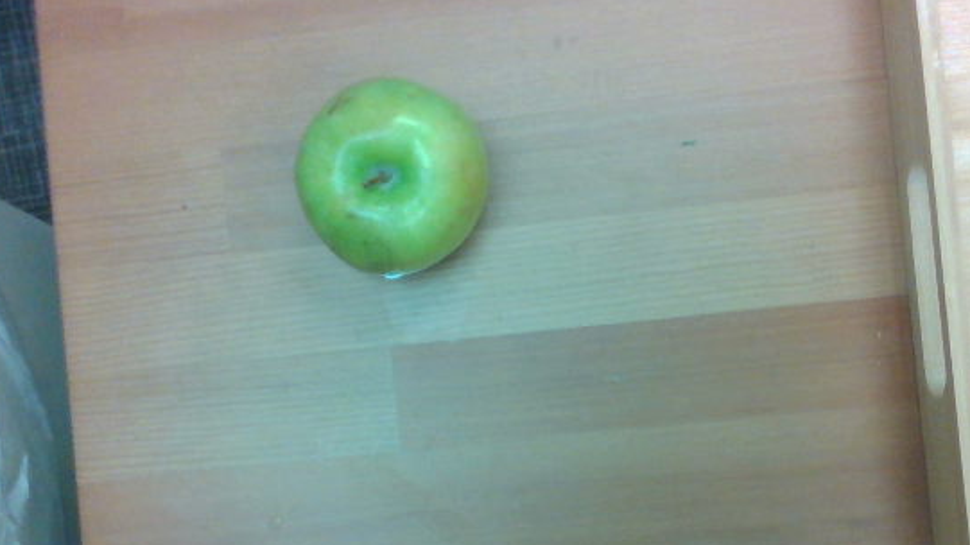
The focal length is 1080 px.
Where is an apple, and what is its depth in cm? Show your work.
Position in the image: (391, 173)
Edge pixels: (324, 107), (460, 243)
Size in pixels = √((460 − 324)² + (243 − 107)²) = 192 px
True size ≈ 6.6 cm
Depth = focal length × true size / size in pixels = 1080 × 6.6 / 192 = 37.1 cm
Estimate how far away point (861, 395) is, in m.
0.414
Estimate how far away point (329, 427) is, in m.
0.419
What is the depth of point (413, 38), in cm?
42.6
